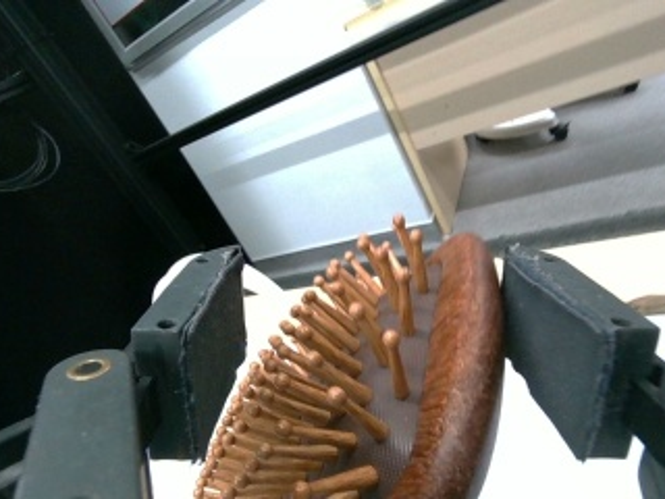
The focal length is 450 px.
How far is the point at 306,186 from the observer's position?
5.142ft

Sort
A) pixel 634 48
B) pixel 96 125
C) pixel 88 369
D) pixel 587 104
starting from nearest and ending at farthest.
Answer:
1. pixel 88 369
2. pixel 634 48
3. pixel 96 125
4. pixel 587 104

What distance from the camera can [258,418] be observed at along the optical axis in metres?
0.083

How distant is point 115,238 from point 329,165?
2.354 ft

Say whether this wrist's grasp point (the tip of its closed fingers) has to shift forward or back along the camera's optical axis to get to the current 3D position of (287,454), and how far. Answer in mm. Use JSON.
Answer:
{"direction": "back", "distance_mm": 38}

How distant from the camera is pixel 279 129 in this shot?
1460 mm

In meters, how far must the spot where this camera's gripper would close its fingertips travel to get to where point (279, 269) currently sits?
1.772

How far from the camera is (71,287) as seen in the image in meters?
1.332

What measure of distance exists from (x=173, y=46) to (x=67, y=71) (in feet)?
1.009

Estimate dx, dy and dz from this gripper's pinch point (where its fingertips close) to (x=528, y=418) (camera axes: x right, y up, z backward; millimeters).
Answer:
(91, -79, -115)

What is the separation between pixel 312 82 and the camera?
99.9 cm

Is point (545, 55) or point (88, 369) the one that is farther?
point (545, 55)

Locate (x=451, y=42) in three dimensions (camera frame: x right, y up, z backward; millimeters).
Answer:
(308, 533, -1157)

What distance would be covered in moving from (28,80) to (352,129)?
3.009 feet

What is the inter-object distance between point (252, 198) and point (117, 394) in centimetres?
165.6

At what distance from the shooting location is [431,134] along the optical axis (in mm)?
1344

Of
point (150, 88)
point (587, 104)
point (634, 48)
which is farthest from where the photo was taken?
point (587, 104)

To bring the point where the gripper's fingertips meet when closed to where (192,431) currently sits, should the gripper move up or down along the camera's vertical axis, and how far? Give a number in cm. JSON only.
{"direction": "down", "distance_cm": 2.4}

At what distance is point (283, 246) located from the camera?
5.872ft

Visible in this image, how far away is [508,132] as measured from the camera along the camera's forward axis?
171.3 centimetres

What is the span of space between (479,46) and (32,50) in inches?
45.98

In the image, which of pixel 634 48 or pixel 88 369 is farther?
pixel 634 48

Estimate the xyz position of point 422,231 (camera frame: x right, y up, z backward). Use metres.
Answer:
(0.308, 0.060, -1.539)

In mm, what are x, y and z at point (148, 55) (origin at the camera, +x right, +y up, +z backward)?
(-579, 613, -1417)

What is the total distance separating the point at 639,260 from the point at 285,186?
1.370 meters

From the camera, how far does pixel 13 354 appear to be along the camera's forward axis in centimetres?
120.9

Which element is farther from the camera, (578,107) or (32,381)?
(578,107)
